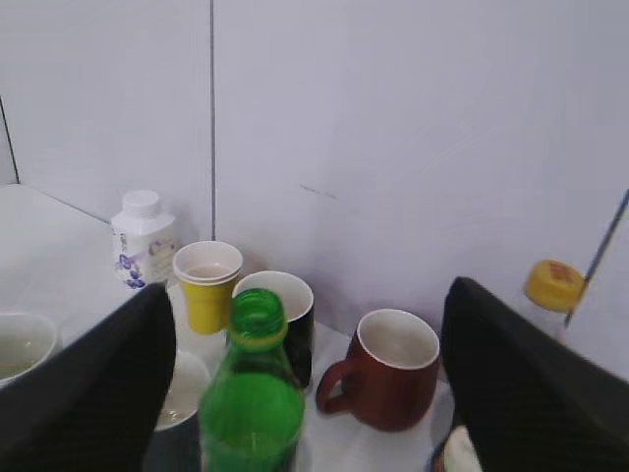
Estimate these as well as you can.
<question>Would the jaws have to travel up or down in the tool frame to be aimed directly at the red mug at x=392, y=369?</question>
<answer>down</answer>
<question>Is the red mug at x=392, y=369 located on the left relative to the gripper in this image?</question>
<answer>nope</answer>
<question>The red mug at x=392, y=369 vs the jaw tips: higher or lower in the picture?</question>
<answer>lower</answer>
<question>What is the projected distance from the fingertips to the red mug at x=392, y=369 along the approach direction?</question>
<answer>21.2 cm</answer>
